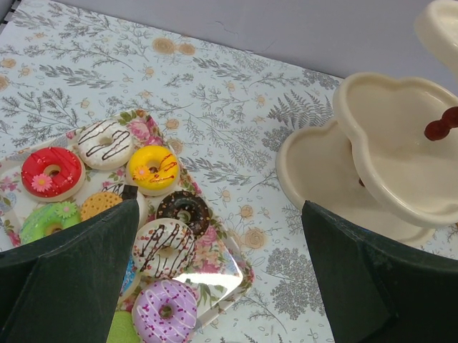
Query: If you had to nudge the yellow donut at pixel (153,168) out of the gripper's reach, which direction, right or left, in the camera frame would you nudge it?
Options: left | right
Result: left
Query: To open up the sideways distance to the yellow donut at pixel (153,168), should the arm shift right or left as seen by the wrist camera?
Options: right | left
Result: right
